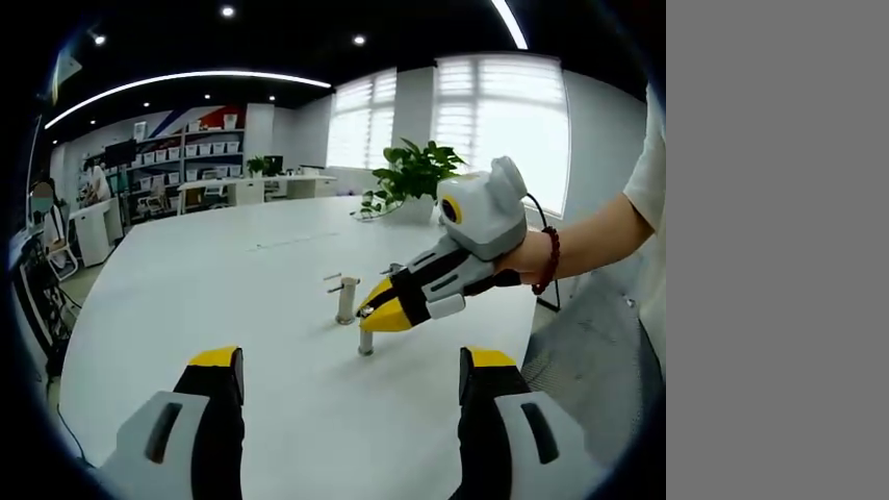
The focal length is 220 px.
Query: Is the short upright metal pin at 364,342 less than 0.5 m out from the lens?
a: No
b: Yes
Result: b
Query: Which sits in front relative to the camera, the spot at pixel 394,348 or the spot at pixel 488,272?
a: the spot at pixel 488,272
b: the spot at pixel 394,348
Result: a
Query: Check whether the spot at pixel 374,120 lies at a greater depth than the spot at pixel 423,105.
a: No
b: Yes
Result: b
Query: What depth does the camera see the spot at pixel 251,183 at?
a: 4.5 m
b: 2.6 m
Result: b
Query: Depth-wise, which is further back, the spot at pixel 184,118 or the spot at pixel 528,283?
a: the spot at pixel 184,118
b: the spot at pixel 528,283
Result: a
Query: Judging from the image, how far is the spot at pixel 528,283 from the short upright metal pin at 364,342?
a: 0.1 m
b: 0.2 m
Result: b
